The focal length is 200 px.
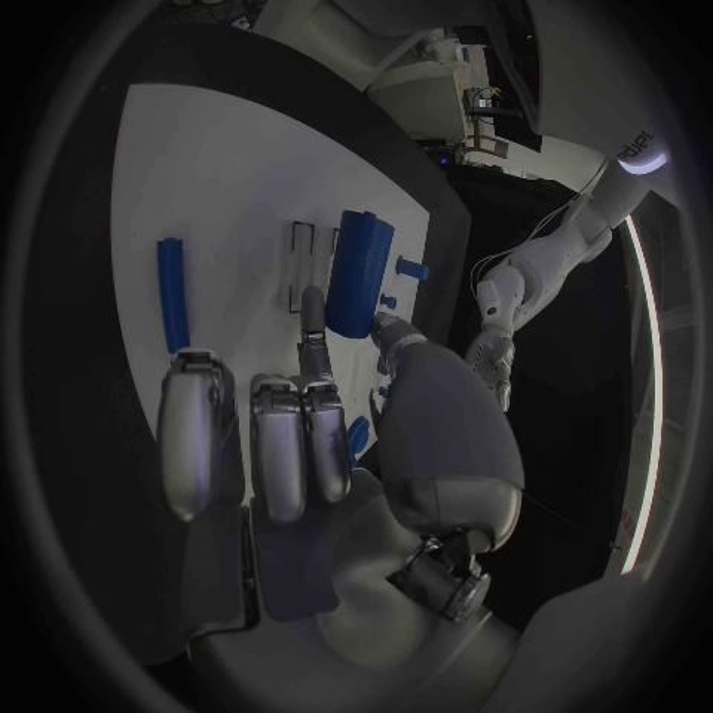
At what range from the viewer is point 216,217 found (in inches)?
3.73

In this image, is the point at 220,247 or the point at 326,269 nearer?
the point at 220,247

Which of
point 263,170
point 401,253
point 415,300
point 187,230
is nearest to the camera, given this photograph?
point 187,230

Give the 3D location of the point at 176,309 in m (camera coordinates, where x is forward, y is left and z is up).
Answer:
(0.083, 0.096, 0.020)

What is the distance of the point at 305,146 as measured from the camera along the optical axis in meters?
0.12

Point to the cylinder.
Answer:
[357, 275]

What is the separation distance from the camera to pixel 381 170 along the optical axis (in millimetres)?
185

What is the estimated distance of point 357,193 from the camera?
0.563 ft

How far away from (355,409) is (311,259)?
0.20 metres

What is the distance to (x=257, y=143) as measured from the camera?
95 mm

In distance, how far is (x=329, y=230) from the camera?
14.7cm

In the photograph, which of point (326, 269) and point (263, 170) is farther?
point (326, 269)

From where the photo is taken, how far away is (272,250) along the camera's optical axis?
0.432 feet

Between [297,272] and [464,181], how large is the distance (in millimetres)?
1720

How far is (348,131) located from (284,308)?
0.476 ft

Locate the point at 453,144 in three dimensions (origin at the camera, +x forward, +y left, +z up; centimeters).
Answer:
(122.8, -87.8, 146.3)

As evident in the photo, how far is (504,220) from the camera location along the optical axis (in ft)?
3.34

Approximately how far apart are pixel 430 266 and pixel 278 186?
1.070 feet
